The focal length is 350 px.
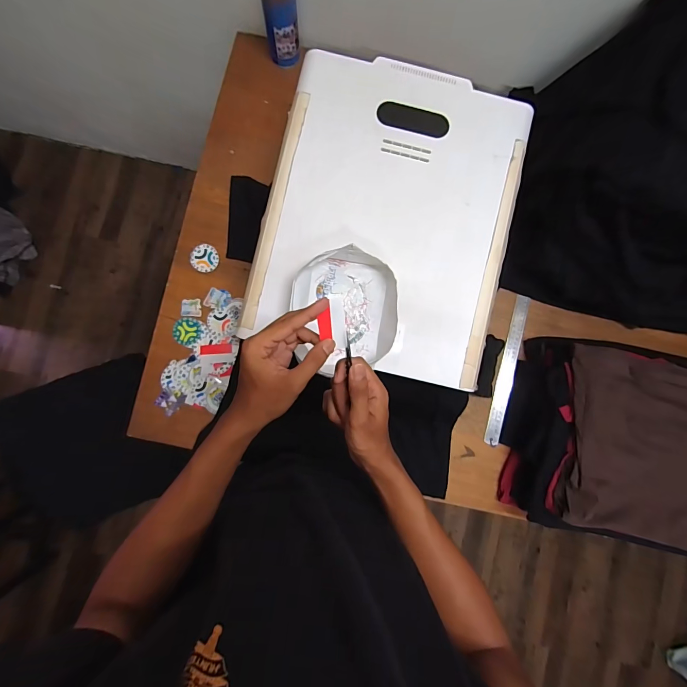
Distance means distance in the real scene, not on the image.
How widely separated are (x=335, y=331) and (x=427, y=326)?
0.23m

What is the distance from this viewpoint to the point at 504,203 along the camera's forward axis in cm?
58.0

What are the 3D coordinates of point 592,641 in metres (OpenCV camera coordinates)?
(1.069, 1.279, 1.489)

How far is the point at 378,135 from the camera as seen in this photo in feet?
1.90

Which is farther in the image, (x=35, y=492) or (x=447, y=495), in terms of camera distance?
(x=35, y=492)

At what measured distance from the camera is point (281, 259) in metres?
0.56

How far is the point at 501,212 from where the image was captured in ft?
1.90

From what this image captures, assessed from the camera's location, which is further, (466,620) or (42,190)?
(42,190)

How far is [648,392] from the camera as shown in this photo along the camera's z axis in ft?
2.12

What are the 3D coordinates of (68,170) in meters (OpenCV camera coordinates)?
(-1.218, -0.767, 1.534)

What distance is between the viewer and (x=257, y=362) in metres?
0.36

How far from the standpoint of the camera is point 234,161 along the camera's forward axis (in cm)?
73.5

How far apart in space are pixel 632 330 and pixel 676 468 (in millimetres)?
277

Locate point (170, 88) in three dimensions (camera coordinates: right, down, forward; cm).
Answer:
(-75.6, -111.6, 151.6)

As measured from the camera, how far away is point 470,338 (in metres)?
0.57

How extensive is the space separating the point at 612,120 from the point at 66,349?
1.84 m

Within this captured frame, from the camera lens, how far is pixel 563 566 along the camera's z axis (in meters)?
1.50

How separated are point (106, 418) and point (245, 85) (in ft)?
4.25

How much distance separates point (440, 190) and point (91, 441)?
1.50 meters

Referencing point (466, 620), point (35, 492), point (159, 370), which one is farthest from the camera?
point (35, 492)

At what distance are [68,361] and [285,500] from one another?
1505 millimetres

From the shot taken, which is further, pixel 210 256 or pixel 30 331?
pixel 30 331

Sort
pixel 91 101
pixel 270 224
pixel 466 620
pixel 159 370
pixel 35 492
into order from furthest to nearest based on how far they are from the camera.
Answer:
1. pixel 91 101
2. pixel 35 492
3. pixel 159 370
4. pixel 270 224
5. pixel 466 620
